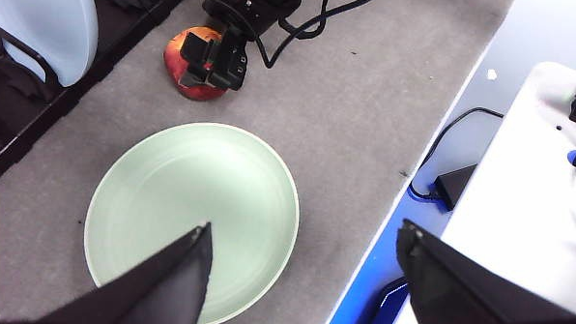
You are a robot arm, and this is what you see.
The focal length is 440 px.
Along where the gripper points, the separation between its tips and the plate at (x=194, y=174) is 29.9 cm.
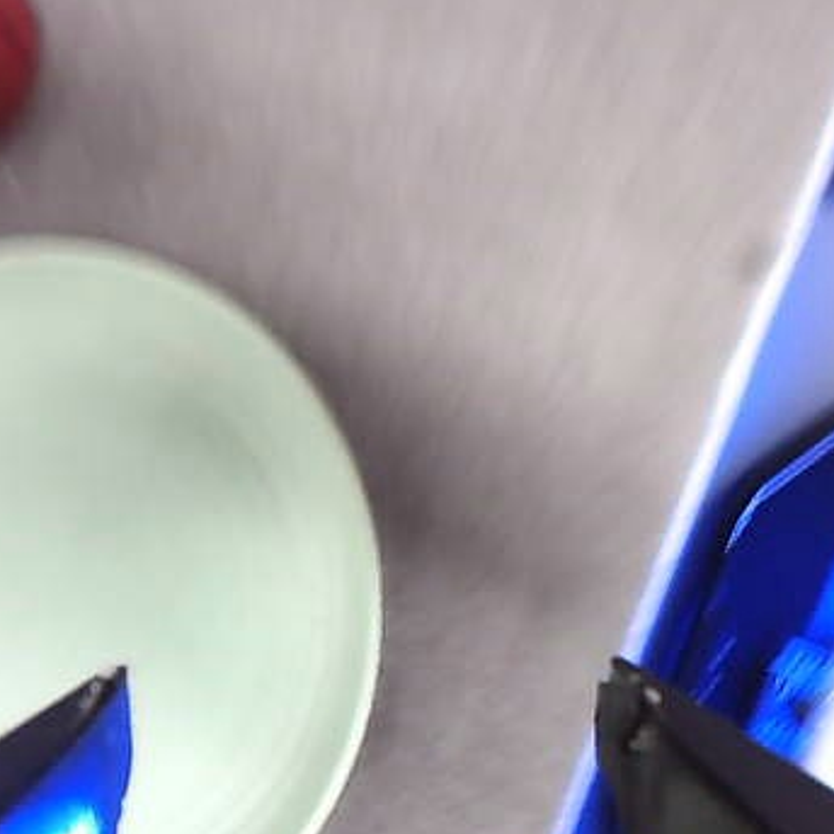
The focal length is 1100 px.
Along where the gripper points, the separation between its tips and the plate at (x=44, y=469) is 19.4 cm.
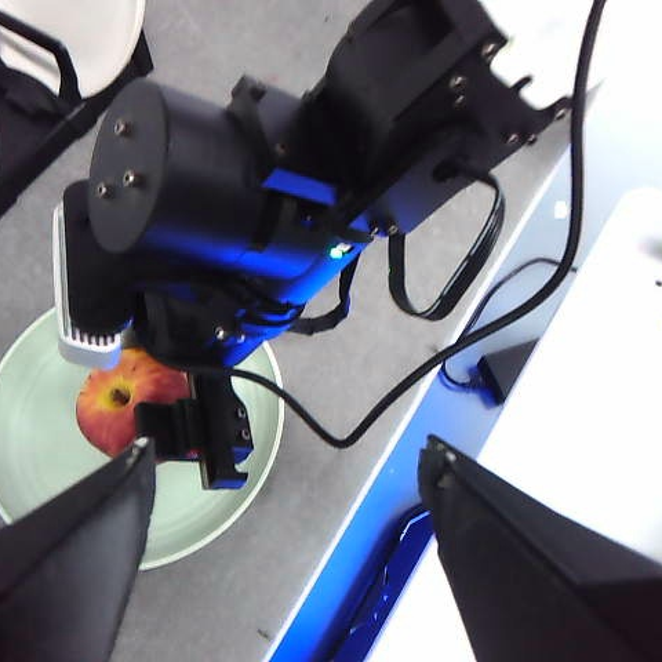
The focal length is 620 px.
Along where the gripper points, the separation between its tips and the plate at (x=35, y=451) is 24.7 cm.
